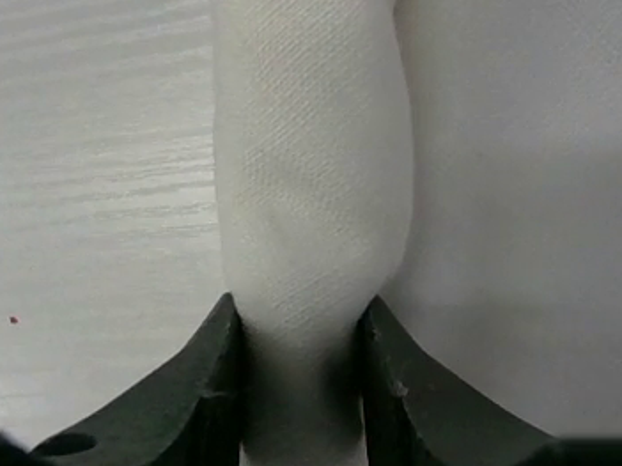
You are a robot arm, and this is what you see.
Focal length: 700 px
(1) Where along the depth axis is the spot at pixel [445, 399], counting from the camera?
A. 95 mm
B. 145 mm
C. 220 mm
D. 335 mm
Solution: A.
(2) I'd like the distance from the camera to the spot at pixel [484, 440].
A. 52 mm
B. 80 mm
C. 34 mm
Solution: B.
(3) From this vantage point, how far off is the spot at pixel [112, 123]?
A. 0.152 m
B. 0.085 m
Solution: A.
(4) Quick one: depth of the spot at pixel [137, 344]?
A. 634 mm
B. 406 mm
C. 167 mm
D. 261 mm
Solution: C.
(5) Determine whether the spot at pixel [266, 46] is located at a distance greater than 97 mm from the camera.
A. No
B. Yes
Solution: B.
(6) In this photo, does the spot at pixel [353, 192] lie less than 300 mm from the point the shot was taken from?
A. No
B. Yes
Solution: B.
